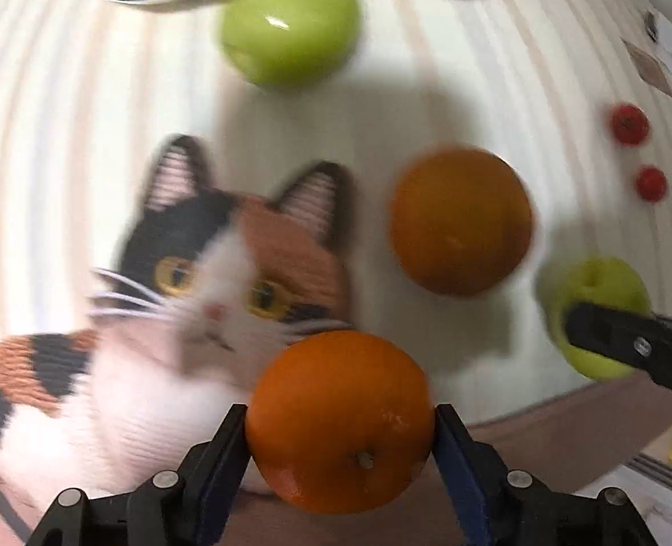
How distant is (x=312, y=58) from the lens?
0.372ft

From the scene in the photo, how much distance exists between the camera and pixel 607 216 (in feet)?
0.530

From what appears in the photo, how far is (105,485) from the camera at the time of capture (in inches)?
4.82

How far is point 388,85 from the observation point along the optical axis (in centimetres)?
14.9

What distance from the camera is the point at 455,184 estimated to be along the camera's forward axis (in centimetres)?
10.2

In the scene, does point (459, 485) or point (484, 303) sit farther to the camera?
point (484, 303)

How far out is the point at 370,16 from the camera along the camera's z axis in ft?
0.496

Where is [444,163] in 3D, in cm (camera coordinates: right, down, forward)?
(3.5, -3.6, 10.7)

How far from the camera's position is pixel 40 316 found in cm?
12.6

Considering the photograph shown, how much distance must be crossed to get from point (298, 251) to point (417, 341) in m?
0.062

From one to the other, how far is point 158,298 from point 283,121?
92 mm

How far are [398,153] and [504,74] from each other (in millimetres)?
90

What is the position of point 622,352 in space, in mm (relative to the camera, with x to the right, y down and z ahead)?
(99, 24, 89)

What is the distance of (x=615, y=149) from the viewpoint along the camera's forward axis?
0.167 meters

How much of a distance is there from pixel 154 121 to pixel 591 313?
0.200 m

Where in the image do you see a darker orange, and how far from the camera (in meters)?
(461,220), 0.098 meters

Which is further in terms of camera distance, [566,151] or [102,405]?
[566,151]

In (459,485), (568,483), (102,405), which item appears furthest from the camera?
(568,483)
